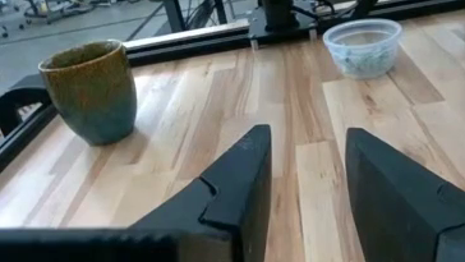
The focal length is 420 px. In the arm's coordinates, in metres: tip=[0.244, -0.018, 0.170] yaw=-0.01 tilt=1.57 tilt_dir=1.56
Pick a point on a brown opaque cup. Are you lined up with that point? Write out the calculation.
Brown opaque cup: pixel (87, 73)
Going straight down, the gripper lands: below the picture
Gap right in the picture ≈ -0.247 m
Gap up in the picture ≈ 0.352 m
Picture right, in the arm's axes = (cos(yaw), sin(yaw)) = (cos(-0.01), sin(-0.01)) = (1.000, -0.010)
Picture up, in the arm's axes = (-sin(yaw), cos(yaw)) = (0.010, 1.000)
Move = gap right × picture right + gap up × picture up = -0.247 × (1.000, -0.010) + 0.352 × (0.010, 1.000) = (-0.243, 0.354) m
Target = tip + move = (0.244, -0.018) + (-0.243, 0.354) = (0.001, 0.336) m
Distance to move = √((-0.243)² + 0.354²) = 0.429 m
Lined up (within 0.02 m)? 0.429 ≥ 0.02, so no
